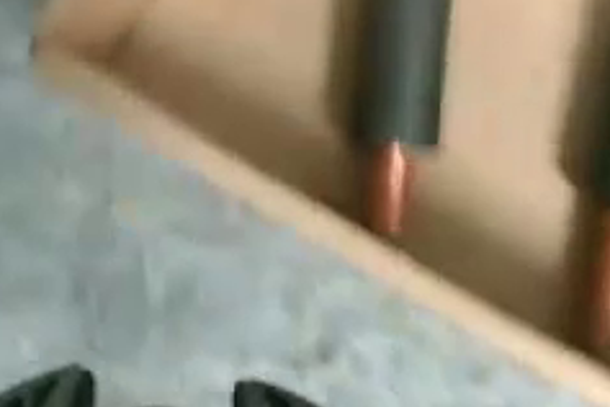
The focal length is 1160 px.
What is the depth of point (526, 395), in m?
0.233
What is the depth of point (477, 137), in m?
0.236
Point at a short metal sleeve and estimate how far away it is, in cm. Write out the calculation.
Location: (407, 3)
Edge pixels: (360, 52), (447, 59)
Size in the image = √((447 - 360)² + (59 - 52)²) = 87 px
True size ≈ 1.7 cm
Distance from the camera = focal length × true size / size in the image = 1160 × 1.7 / 87 = 22.7 cm
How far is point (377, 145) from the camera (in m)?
0.231
